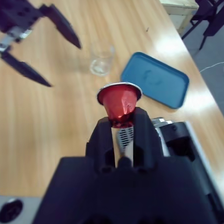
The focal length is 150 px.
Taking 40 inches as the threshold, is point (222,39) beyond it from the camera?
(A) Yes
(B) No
A
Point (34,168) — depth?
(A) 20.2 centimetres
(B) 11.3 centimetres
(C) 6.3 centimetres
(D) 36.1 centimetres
D
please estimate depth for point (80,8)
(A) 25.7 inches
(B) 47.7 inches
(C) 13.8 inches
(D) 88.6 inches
A
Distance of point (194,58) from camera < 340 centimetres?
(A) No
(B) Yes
B
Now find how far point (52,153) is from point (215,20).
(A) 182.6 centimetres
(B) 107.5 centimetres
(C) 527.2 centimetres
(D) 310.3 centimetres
A
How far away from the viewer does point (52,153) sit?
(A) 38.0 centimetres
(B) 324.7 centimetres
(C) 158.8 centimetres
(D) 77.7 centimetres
A
